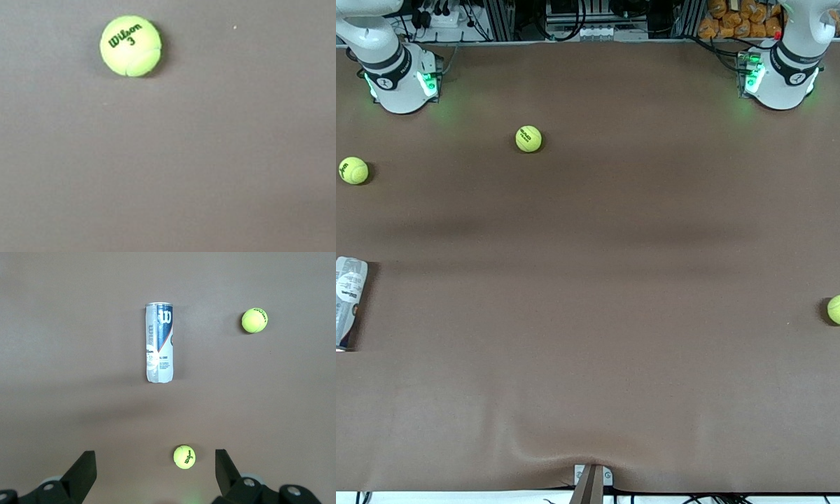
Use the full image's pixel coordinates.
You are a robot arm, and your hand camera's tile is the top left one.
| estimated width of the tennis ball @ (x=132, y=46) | 2.8 inches |
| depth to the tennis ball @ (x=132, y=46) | 22.2 inches |
